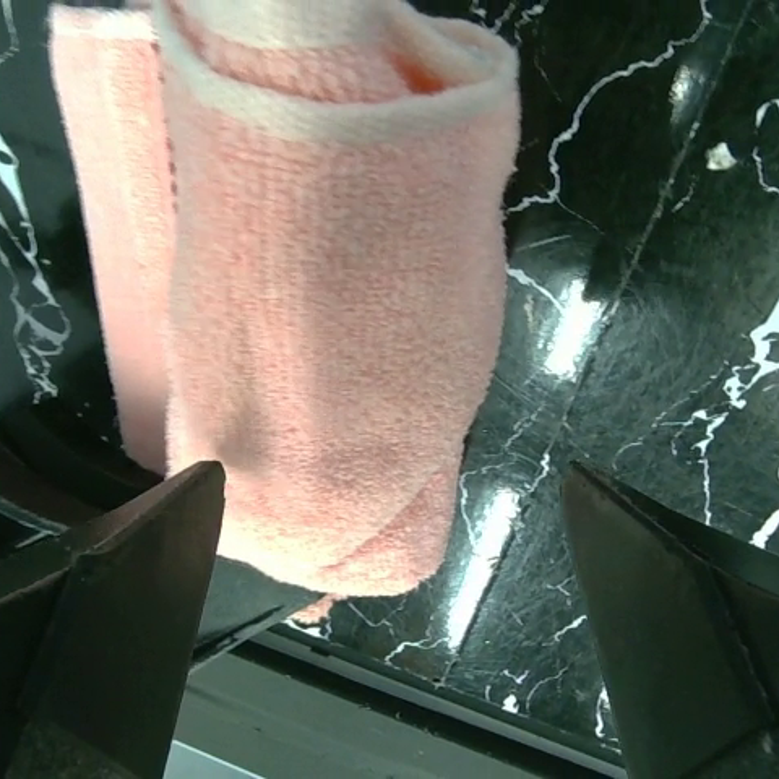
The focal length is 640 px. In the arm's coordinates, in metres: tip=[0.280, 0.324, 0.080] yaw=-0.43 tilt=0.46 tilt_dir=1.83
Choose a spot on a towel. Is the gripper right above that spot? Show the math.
Towel: at (320, 288)
Spot straight below the gripper: (401, 458)
Offset right in the picture ≈ -0.014 m
Offset up in the picture ≈ 0.045 m
Picture right, in the arm's axes = (cos(yaw), sin(yaw)) = (cos(-0.43), sin(-0.43)) = (0.909, -0.417)
Picture up, in the arm's axes = (-sin(yaw), cos(yaw)) = (0.417, 0.909)
Move = offset right · picture right + offset up · picture up = -0.014 · (0.909, -0.417) + 0.045 · (0.417, 0.909) = (0.006, 0.047) m
New position = tip + move = (0.280, 0.324) + (0.006, 0.047) = (0.286, 0.371) m
Distance to move = √(0.006² + 0.047²) = 0.047 m
Lined up (within 0.02 m)? 0.047 ≥ 0.02, so no
